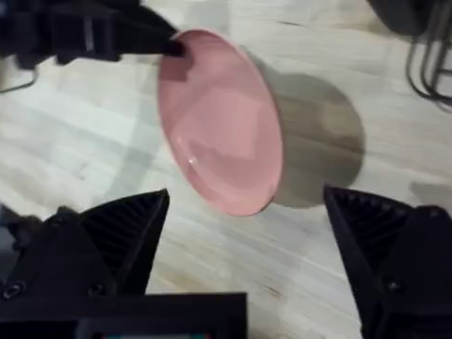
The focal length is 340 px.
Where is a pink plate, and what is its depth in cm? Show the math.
Pixel: (219, 117)
Edge pixels: (183, 32), (258, 211)
Size in the image = √((258 - 183)² + (211 - 32)²) = 194 px
Real size ≈ 16.9 cm
Depth = focal length × real size / size in the image = 340 × 16.9 / 194 = 29.6 cm
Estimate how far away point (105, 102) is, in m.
0.618
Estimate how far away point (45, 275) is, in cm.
11.9
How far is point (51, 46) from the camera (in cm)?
27.9
